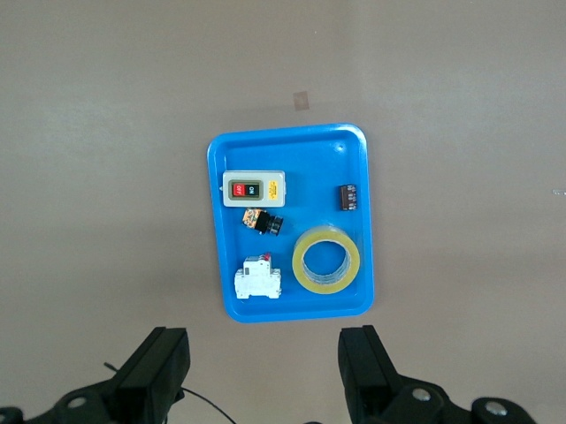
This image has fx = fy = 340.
**Taking depth into account, what's the distance between the point at x=508, y=303 and the point at x=348, y=236?**
about 322 mm

**Estimate depth: the point at x=22, y=124.**
about 596 mm

**what is distance of the point at x=508, y=303 to the camera**
about 624 mm

**What distance separates the point at x=172, y=103 from the camera?**
about 585 mm

**From where this photo was taken, how far away is the point at x=348, y=236?**
about 613 mm

**Is the separation between the point at x=31, y=159 and the camera under 310 mm?**
no

